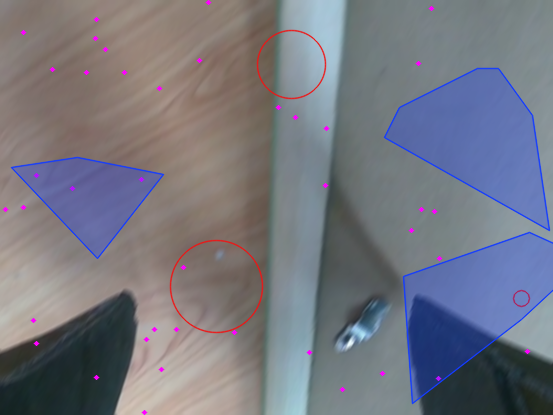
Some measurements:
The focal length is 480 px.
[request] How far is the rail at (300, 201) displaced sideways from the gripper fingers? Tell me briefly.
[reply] It's 0.9 cm to the right.
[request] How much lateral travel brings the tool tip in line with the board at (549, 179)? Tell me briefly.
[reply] I'd say 9.1 cm to the right.
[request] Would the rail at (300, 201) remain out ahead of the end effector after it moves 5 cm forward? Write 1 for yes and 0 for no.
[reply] 0
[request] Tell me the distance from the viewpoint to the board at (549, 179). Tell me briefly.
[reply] 15.5 cm or so.
